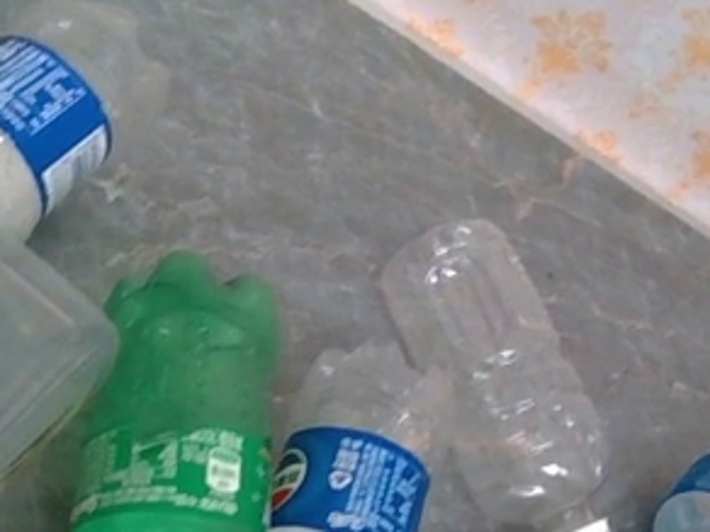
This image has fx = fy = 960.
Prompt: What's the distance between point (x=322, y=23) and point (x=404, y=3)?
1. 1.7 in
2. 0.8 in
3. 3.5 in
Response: 3

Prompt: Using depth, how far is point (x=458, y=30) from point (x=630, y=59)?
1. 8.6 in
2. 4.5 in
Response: 2

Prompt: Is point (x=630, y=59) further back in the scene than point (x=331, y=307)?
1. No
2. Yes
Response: 2

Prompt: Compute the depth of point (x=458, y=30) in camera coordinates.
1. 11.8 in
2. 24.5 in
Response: 2

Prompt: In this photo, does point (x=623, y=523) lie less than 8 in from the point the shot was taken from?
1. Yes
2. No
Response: 2

